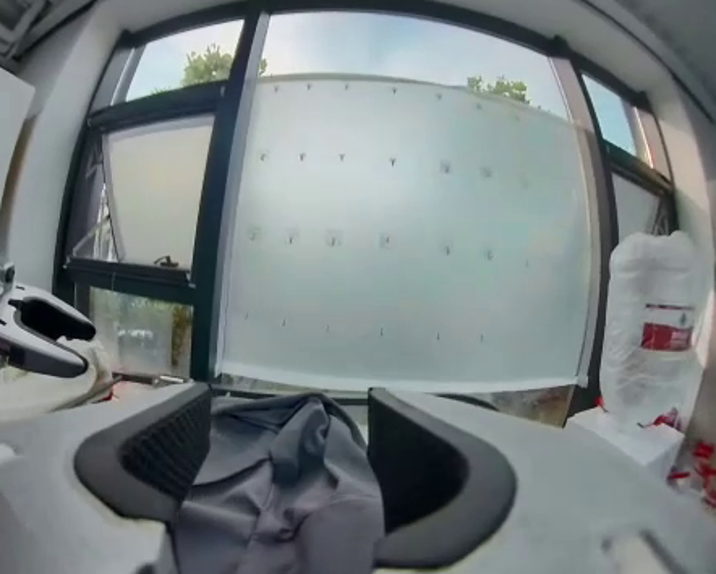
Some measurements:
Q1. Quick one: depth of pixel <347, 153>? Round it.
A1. I'd say 33 in.

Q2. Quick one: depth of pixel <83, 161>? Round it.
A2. I'd say 25 in.

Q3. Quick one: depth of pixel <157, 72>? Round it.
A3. I'd say 29 in.

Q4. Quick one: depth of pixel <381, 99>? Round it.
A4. I'd say 34 in.

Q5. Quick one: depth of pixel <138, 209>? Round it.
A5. I'd say 34 in.

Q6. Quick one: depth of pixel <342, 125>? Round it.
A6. I'd say 33 in.

